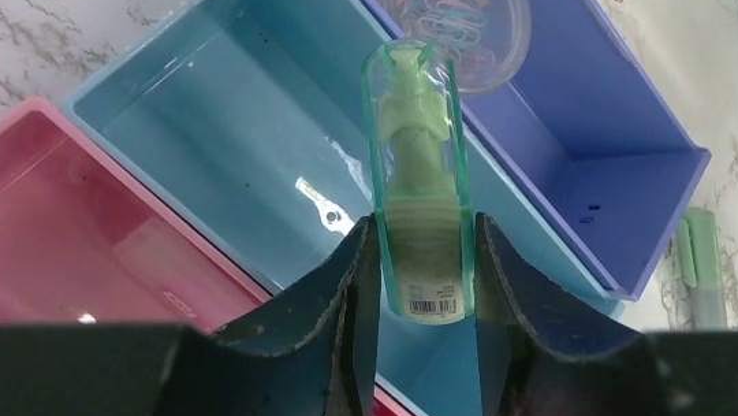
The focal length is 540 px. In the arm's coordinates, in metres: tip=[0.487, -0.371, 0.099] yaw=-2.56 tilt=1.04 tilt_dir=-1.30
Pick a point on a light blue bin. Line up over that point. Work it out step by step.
Light blue bin: at (230, 112)
Where the gripper would land: (428, 229)
Offset right in the image ≈ -0.044 m
Offset up in the image ≈ 0.041 m
Image right, in the arm's axes = (cos(yaw), sin(yaw)) = (cos(-2.56), sin(-2.56)) = (-0.836, -0.549)
Image up, in the arm's axes = (-sin(yaw), cos(yaw)) = (0.549, -0.836)
Move = offset right * image right + offset up * image up = -0.044 * (-0.836, -0.549) + 0.041 * (0.549, -0.836) = (0.059, -0.010) m
Goal = tip + move = (0.487, -0.371) + (0.059, -0.010) = (0.546, -0.381) m
Distance to move = sqrt(0.059^2 + (-0.010)^2) = 0.060 m
Lined up before the move (within 0.02 m)? 0.060 >= 0.02, so no
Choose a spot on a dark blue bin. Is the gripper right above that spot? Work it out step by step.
Dark blue bin: at (582, 132)
Where the gripper would land: (428, 229)
Offset right in the image ≈ 0.112 m
Offset up in the image ≈ 0.040 m
Image right, in the arm's axes = (cos(yaw), sin(yaw)) = (cos(-2.56), sin(-2.56)) = (-0.836, -0.549)
Image up, in the arm's axes = (-sin(yaw), cos(yaw)) = (0.549, -0.836)
Move = offset right * image right + offset up * image up = 0.112 * (-0.836, -0.549) + 0.040 * (0.549, -0.836) = (-0.072, -0.095) m
Goal = tip + move = (0.487, -0.371) + (-0.072, -0.095) = (0.415, -0.466) m
Distance to move = sqrt((-0.072)^2 + (-0.095)^2) = 0.119 m
Lined up (within 0.02 m)? 0.119 >= 0.02, so no
